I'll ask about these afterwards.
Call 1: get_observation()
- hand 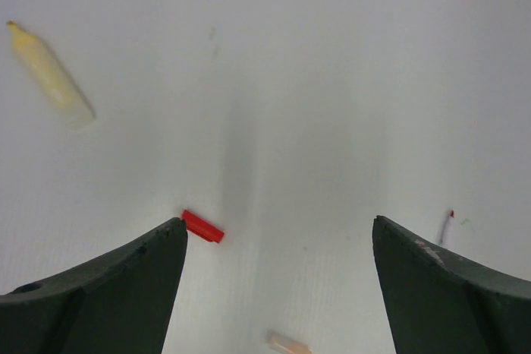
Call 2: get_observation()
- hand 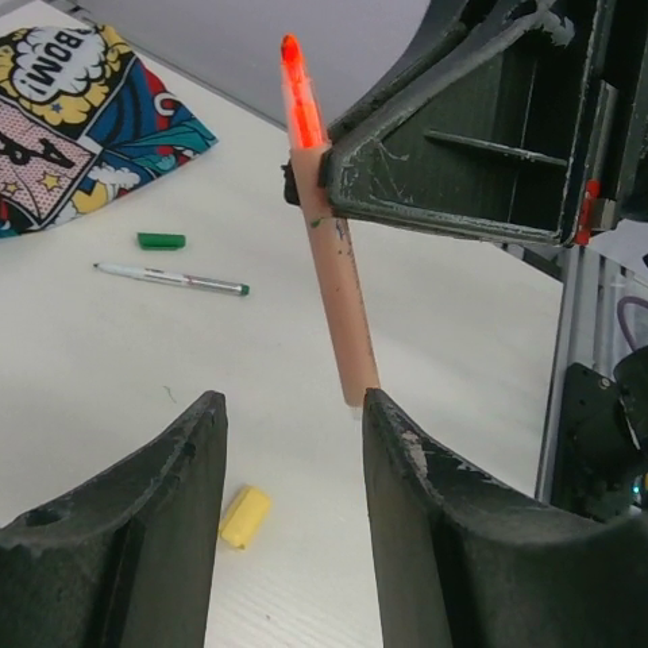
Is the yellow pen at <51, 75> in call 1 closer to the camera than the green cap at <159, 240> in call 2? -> Yep.
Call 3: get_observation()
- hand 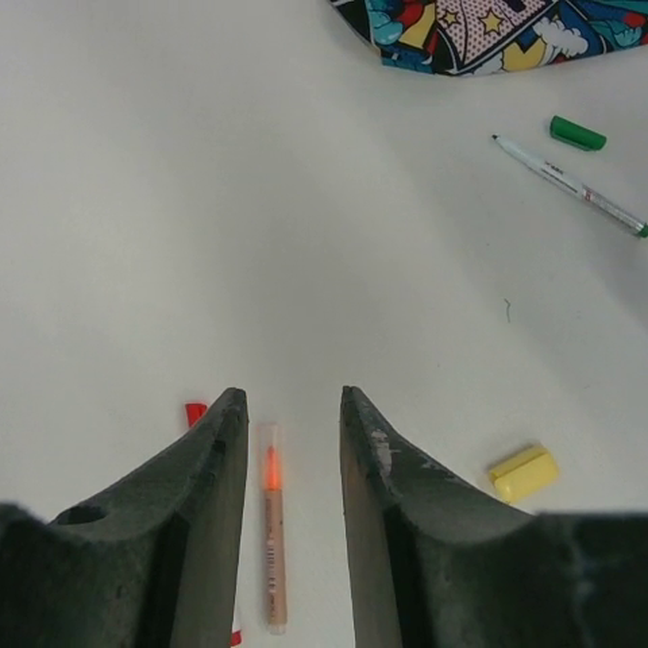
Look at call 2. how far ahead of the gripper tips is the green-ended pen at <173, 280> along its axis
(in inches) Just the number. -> 10.6
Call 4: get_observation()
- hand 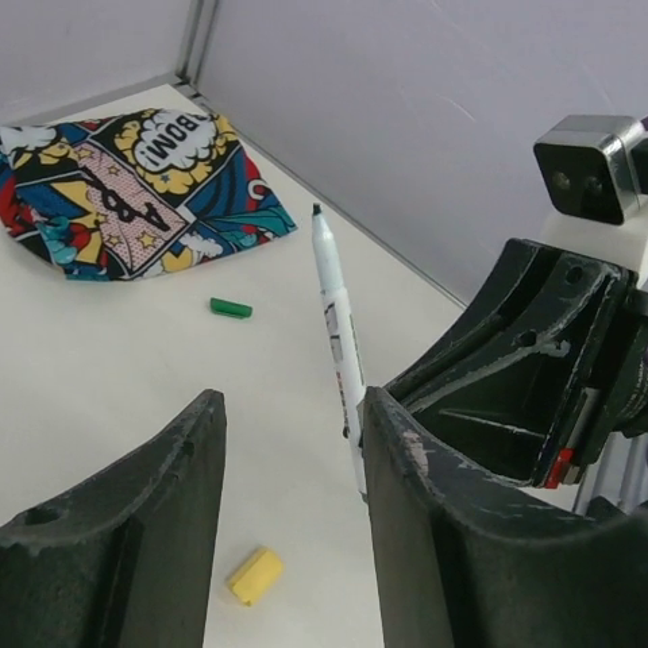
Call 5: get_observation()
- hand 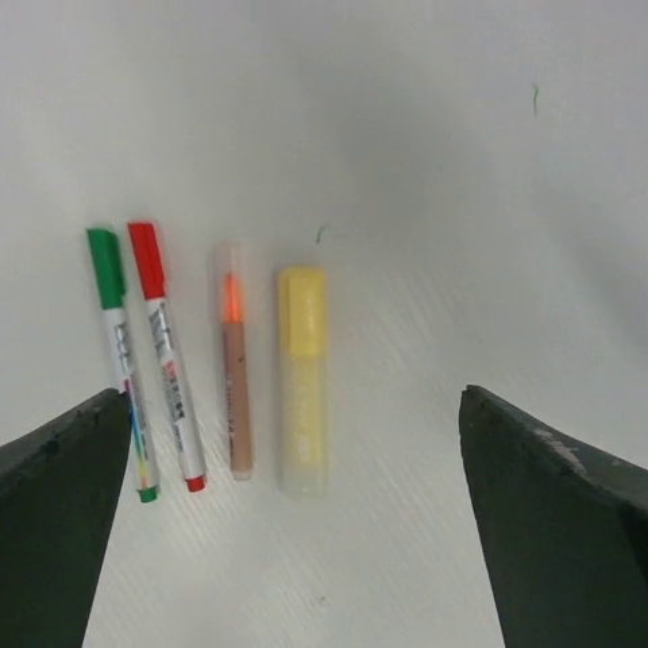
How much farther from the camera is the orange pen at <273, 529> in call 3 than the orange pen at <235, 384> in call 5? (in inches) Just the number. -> 2.1
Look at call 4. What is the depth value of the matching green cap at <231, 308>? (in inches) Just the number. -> 22.5
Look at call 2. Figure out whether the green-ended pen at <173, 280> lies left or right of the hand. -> left
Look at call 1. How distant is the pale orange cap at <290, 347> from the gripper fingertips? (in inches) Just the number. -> 7.7
